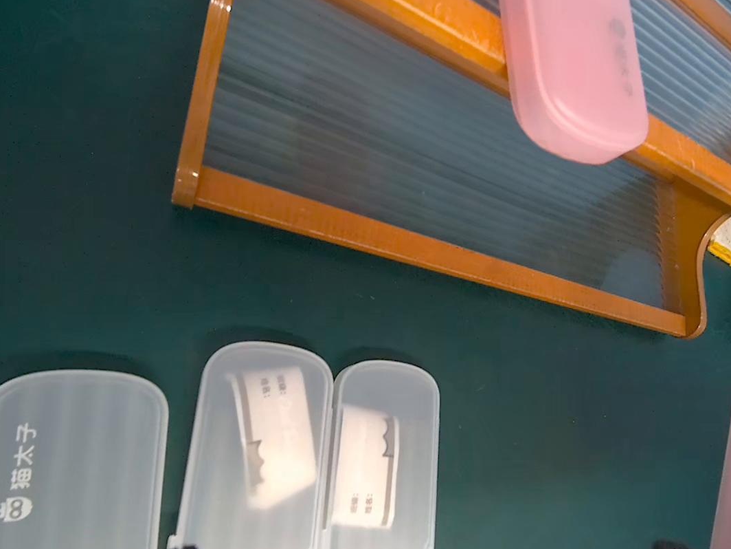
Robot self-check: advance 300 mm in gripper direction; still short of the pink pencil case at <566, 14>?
No.
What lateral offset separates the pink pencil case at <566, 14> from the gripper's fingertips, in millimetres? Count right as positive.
57
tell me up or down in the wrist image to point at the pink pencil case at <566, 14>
up
